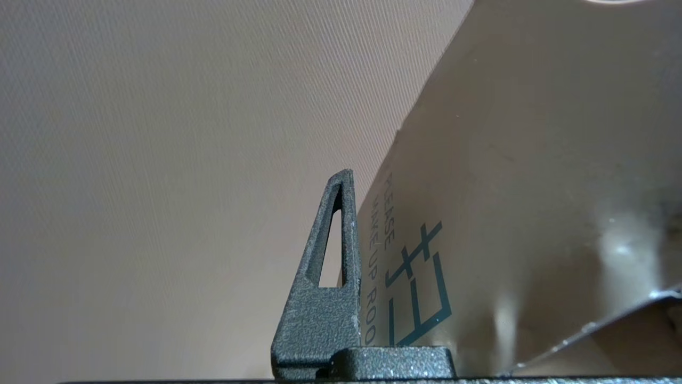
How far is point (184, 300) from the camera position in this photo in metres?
0.262

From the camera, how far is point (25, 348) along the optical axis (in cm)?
24.3

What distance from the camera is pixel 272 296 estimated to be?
29.6 centimetres

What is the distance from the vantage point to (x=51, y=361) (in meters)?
0.252

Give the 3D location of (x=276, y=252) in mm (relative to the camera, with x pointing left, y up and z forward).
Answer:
(49, -41, 256)

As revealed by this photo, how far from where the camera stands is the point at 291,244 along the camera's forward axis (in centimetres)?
26.0

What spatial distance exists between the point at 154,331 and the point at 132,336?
0.64 inches

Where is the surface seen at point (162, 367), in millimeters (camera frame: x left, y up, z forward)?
(171, -162, 326)

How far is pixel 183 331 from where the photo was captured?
288 mm

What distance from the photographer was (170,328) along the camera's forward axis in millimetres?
276

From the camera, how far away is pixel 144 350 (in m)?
0.291

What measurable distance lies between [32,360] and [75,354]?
0.079 ft

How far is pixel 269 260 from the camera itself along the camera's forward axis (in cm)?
25.7

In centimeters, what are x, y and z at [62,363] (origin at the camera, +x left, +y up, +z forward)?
(21.4, -12.7, 26.1)

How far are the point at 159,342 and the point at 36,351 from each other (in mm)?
79
